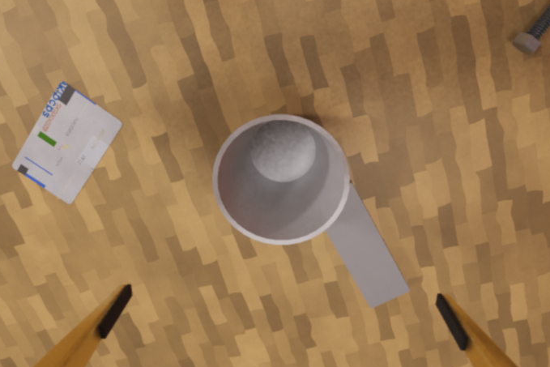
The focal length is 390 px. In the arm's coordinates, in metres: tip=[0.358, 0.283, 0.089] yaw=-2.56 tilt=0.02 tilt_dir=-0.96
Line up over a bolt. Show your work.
Bolt: at (544, 21)
Where the gripper would land: (287, 161)
Offset right in the image ≈ 0.172 m
Offset up in the image ≈ 0.105 m
Image right, in the arm's axes = (cos(yaw), sin(yaw)) = (cos(-2.56), sin(-2.56)) = (-0.836, -0.549)
Image up, in the arm's axes = (-sin(yaw), cos(yaw)) = (0.549, -0.836)
Move = offset right × image right + offset up × image up = 0.172 × (-0.836, -0.549) + 0.105 × (0.549, -0.836) = (-0.086, -0.182) m
New position = tip + move = (0.358, 0.283) + (-0.086, -0.182) = (0.272, 0.101) m
Distance to move = √((-0.086)² + (-0.182)²) = 0.201 m
Lined up before moving (within 0.02 m)? 0.201 ≥ 0.02, so no
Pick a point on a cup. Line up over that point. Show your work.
Cup: at (281, 179)
Where the gripper would land: (287, 161)
Offset right in the image ≈ -0.005 m
Offset up in the image ≈ -0.015 m
Image right, in the arm's axes = (cos(yaw), sin(yaw)) = (cos(-2.56), sin(-2.56)) = (-0.836, -0.549)
Image up, in the arm's axes = (-sin(yaw), cos(yaw)) = (0.549, -0.836)
Move = offset right × image right + offset up × image up = -0.005 × (-0.836, -0.549) + (-0.015) × (0.549, -0.836) = (-0.004, 0.015) m
New position = tip + move = (0.358, 0.283) + (-0.004, 0.015) = (0.354, 0.298) m
Distance to move = √((-0.004)² + 0.015²) = 0.016 m
Lined up before moving (within 0.02 m)? 0.016 < 0.02, so yes
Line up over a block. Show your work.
Block: at (365, 252)
Where the gripper would land: (287, 161)
Offset right in the image ≈ 0.062 m
Offset up in the image ≈ -0.066 m
Image right, in the arm's axes = (cos(yaw), sin(yaw)) = (cos(-2.56), sin(-2.56)) = (-0.836, -0.549)
Image up, in the arm's axes = (-sin(yaw), cos(yaw)) = (0.549, -0.836)
Move = offset right × image right + offset up × image up = 0.062 × (-0.836, -0.549) + (-0.066) × (0.549, -0.836) = (-0.088, 0.021) m
New position = tip + move = (0.358, 0.283) + (-0.088, 0.021) = (0.270, 0.304) m
Distance to move = √((-0.088)² + 0.021²) = 0.090 m
Lined up before moving (within 0.02 m)? 0.090 ≥ 0.02, so no
